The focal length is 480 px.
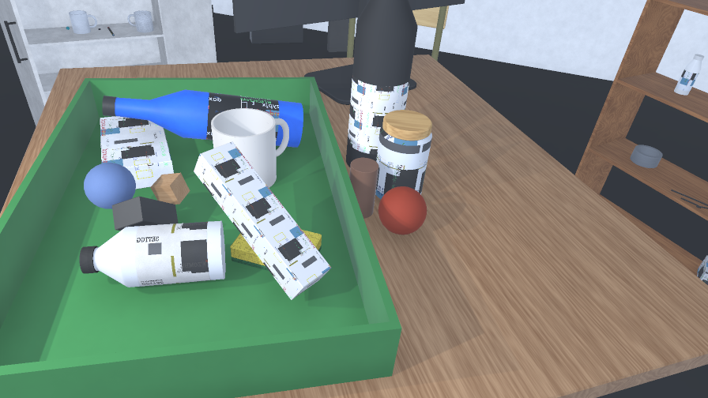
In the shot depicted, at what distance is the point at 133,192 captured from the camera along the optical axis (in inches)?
23.38

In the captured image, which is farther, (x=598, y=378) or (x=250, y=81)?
(x=250, y=81)

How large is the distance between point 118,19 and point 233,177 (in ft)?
7.58

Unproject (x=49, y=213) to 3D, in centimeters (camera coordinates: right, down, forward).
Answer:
(-40.1, 1.9, 63.6)

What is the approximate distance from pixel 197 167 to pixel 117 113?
0.26 m

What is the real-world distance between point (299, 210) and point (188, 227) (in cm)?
18.7

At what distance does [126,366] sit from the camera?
1.324 feet

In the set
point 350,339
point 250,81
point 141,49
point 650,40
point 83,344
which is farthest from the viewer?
point 141,49

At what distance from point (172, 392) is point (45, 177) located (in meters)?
0.37

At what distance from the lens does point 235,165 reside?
1.834ft

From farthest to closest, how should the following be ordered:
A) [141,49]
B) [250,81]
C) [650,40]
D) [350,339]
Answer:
[141,49] → [650,40] → [250,81] → [350,339]

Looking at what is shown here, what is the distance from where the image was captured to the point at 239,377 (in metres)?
0.44

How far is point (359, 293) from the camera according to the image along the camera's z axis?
0.58m

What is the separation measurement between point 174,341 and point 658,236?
2.15 meters

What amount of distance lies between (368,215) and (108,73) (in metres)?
0.71

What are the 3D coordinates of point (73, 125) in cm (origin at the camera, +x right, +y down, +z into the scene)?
(-43.1, -11.2, 74.0)

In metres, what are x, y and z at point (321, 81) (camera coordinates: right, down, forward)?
(-0.071, -0.260, 1.069)

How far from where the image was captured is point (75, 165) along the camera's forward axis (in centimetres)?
74.1

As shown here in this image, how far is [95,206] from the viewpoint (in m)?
0.67

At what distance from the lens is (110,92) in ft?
2.79

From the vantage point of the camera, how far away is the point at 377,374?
0.49 m

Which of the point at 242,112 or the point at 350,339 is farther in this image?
the point at 242,112
